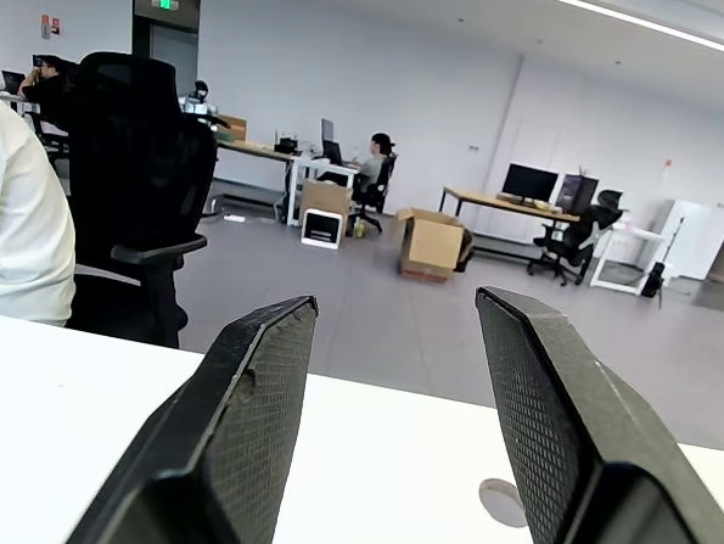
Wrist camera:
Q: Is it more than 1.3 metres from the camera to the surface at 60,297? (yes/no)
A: No
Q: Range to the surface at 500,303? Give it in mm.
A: Around 81 millimetres
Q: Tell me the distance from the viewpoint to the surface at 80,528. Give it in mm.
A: Around 46 millimetres
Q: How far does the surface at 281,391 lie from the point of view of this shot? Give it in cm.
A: Around 7.4 centimetres
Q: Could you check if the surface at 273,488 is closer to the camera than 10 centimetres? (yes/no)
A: Yes
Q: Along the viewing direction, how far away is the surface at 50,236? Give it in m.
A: Around 0.859 metres
